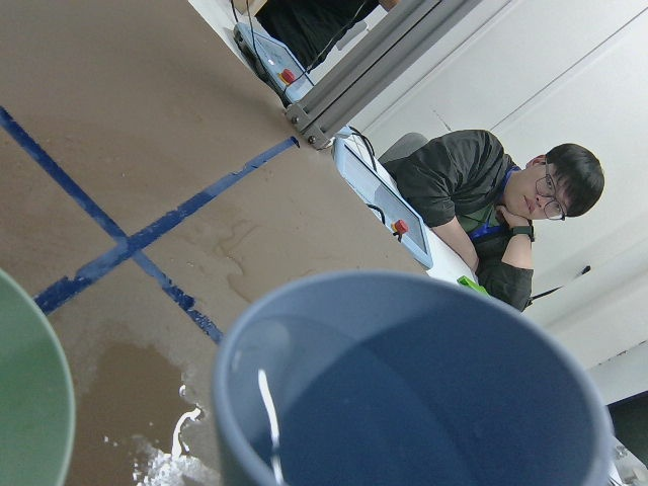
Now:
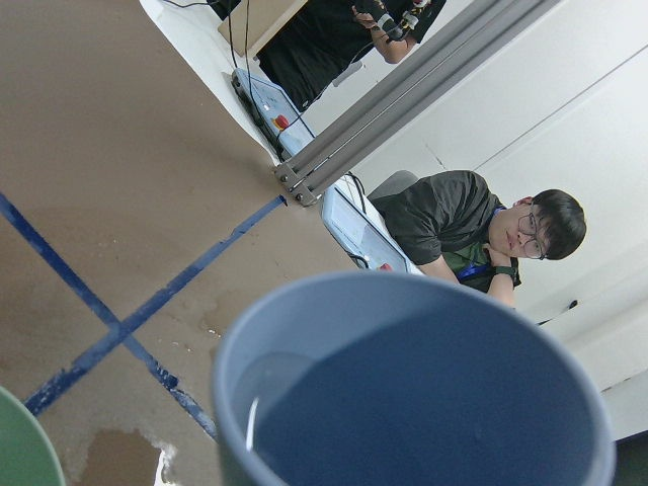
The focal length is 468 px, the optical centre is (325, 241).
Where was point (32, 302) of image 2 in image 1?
[29, 206]
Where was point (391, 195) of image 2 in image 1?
[401, 158]
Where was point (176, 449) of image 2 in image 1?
[195, 368]
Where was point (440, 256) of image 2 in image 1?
[454, 218]
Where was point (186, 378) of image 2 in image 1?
[203, 299]
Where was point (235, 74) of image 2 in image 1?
[237, 29]
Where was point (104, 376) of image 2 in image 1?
[113, 288]
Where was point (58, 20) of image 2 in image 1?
out of view
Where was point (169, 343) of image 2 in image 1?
[183, 264]
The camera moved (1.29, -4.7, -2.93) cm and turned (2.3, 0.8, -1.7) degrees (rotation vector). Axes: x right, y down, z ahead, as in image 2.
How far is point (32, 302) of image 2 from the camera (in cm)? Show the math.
Same point in image 1: (29, 206)
Lens distortion: small
Without the rotation = (29, 206) rotated by (-2.3, -0.8, 1.7) degrees = (21, 216)
Disparity in y = 216 - 302 = -86 px
Pixels from centre = 216 - 241 = -25 px
Depth = (focal length * move down - pixels from centre * move ahead) / disparity = (468 * (-4.7) - (-25) * (-2.93)) / (-86) = (-2199.6 - 73.25) / (-86) = -2272.85 / (-86) = 26.4 cm
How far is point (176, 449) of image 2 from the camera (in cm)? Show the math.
Same point in image 1: (195, 368)
Lens distortion: small
Without the rotation = (195, 368) rotated by (-2.3, -0.8, 1.7) degrees = (182, 385)
Disparity in y = 385 - 449 = -64 px
Pixels from centre = 385 - 241 = 144 px
Depth = (focal length * move down - pixels from centre * move ahead) / disparity = (468 * (-4.7) - 144 * (-2.93)) / (-64) = (-2199.6 - (-421.92)) / (-64) = -1777.68 / (-64) = 27.8 cm
